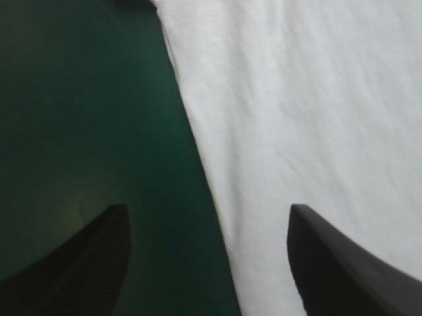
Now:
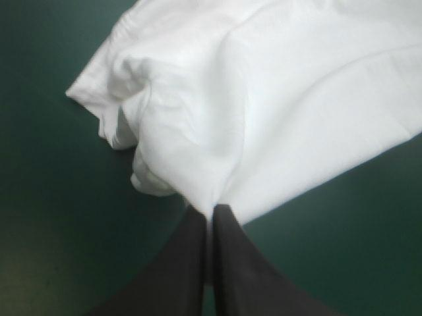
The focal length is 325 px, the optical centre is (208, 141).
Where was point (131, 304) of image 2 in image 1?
on the gripper
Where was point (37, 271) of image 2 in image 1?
[54, 234]
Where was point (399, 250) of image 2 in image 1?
out of view
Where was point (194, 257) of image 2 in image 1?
on the gripper
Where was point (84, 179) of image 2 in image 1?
[123, 117]
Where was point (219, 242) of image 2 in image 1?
on the gripper
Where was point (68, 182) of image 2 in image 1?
[100, 119]
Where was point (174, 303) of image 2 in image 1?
on the gripper
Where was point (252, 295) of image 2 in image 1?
on the gripper
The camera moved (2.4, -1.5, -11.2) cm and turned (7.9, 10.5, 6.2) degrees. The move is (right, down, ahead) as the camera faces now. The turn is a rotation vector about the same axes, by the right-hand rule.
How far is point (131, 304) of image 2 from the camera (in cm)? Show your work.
Match in image 1: it moves with the camera, so can't triangulate
Depth ≈ 6.1 cm
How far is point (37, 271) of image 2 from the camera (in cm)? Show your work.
Match in image 1: (54, 234)
Lens distortion: small
With the camera's turn undone = (54, 234) rotated by (-7.9, -10.5, -6.2) degrees = (-23, 322)
Shift in x = -23 − 37 = -60 px
Pixels from centre = -23 − 208 = -231 px
Depth = (focal length × move right − pixels from centre × move ahead) / shift = (325 × 2.4 − (-231) × (-11.2)) / (-60) = (780 − 2587.2) / (-60) = -1807.2 / (-60) = 30.1 cm
